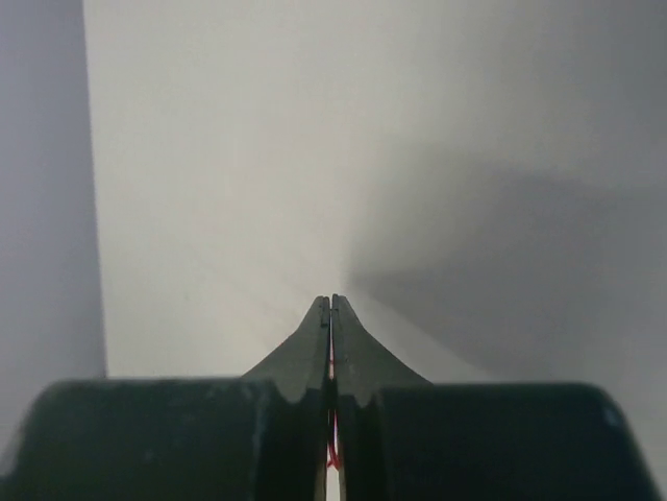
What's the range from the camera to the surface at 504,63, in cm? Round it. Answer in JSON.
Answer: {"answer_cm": 11}
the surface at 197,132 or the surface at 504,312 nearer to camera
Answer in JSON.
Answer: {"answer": "surface at 504,312"}
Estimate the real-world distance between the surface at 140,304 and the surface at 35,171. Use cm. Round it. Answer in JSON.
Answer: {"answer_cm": 18}
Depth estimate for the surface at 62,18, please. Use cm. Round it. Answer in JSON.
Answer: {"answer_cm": 36}
